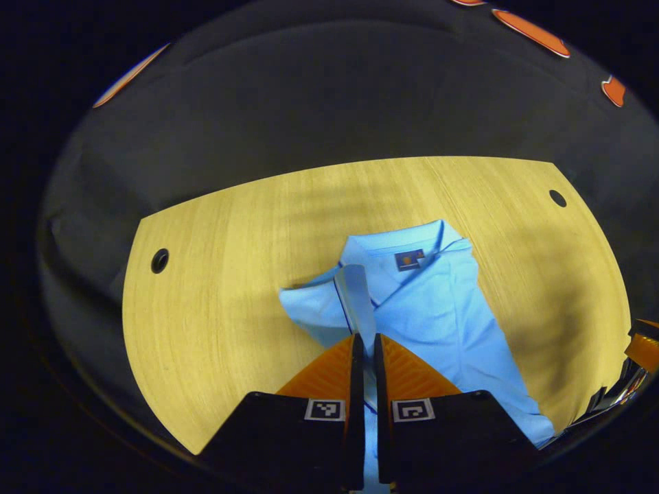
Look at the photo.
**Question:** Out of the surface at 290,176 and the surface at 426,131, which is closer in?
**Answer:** The surface at 426,131.

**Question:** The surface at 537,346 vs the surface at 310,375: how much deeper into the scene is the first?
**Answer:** Around 6.3 cm.

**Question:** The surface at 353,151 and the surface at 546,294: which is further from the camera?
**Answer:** The surface at 353,151.

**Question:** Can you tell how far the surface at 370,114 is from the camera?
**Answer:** Around 23.4 cm.

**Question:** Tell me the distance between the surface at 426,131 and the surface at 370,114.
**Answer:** Around 9.4 cm.

